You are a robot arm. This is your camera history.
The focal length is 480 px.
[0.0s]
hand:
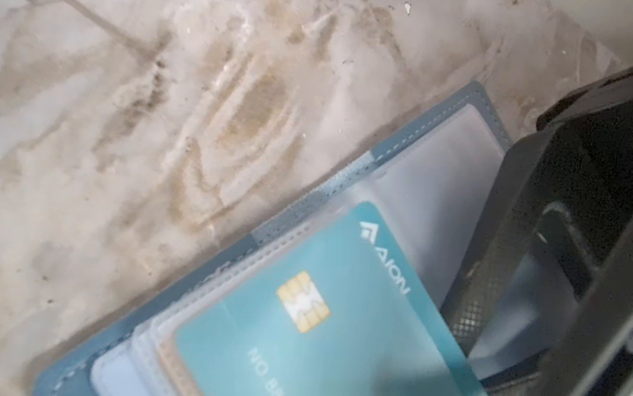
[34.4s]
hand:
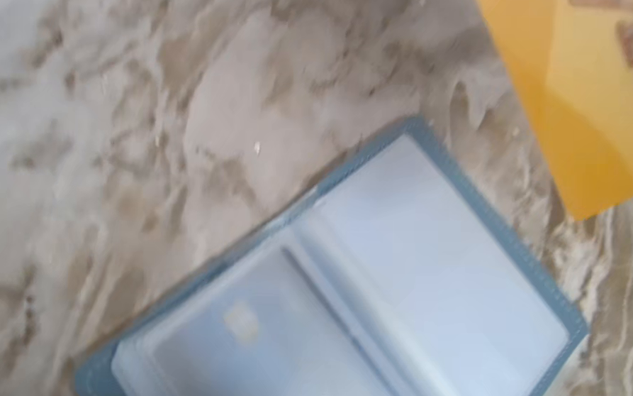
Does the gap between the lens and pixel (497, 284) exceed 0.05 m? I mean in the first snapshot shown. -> yes
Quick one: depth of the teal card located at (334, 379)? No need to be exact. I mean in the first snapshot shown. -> around 0.10 m
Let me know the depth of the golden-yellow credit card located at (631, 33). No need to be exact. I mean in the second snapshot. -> around 0.12 m
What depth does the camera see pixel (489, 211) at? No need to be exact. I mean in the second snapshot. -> around 0.20 m
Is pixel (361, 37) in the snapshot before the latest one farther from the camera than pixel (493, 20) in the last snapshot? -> yes
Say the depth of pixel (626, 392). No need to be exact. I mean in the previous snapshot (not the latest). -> around 0.08 m
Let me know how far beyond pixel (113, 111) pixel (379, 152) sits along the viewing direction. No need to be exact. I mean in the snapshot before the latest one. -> around 0.03 m
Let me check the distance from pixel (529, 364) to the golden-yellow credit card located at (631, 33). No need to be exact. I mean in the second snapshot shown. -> around 0.10 m
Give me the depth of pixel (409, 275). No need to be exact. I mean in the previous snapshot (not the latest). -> around 0.11 m
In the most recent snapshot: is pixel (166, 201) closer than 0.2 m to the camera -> yes
